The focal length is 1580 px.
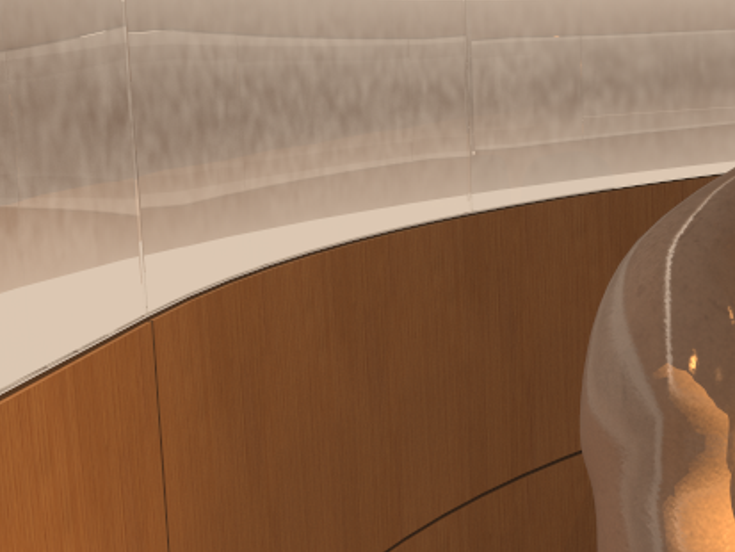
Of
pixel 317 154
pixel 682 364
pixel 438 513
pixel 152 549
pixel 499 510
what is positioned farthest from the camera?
pixel 499 510

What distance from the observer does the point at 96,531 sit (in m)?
1.44

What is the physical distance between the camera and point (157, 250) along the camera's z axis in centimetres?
171

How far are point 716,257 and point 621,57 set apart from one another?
2427 mm

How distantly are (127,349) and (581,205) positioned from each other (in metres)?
1.79

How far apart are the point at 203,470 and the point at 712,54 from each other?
2058 mm

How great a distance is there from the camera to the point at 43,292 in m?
1.34

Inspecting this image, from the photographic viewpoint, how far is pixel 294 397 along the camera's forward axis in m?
2.22

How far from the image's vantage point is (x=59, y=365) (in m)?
1.37

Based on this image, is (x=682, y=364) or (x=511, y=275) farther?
(x=511, y=275)

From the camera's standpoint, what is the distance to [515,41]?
3008 millimetres

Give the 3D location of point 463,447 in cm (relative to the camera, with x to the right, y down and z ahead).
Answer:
(17, 31, 286)

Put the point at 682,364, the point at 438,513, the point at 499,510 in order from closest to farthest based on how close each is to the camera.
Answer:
the point at 682,364
the point at 438,513
the point at 499,510

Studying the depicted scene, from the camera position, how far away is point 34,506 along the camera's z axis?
128cm

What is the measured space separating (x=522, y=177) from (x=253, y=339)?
1.10 m

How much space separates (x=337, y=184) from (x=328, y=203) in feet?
0.15

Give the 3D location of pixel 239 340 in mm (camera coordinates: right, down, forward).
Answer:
(-163, 82, 2012)

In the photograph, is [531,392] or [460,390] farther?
[531,392]

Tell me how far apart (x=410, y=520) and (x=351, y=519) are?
250mm

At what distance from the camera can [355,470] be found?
8.07 ft

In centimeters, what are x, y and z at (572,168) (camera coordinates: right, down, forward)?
(39, -21, 320)

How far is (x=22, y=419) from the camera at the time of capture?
1257 millimetres
